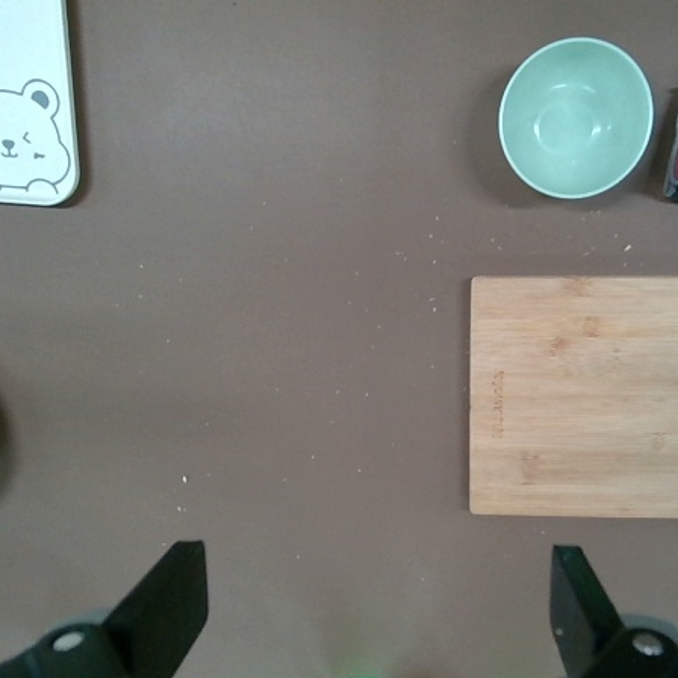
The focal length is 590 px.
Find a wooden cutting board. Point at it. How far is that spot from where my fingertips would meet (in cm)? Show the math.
Where the fingertips would meet: at (384, 559), depth ≈ 16.4 cm
Wooden cutting board: at (595, 374), depth ≈ 54.4 cm
Forward = object depth - fingertip depth = 54.4 - 16.4 = 38.0 cm
Right of the fingertips ≈ 17.1 cm
Down from the fingertips ≈ -3.3 cm
Total distance = √(forward² + right² + down²) = √(38.0² + 17.1² + (-3.3)²) = 41.8 cm
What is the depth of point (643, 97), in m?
0.449
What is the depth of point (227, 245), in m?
0.555
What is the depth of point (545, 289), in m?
0.531
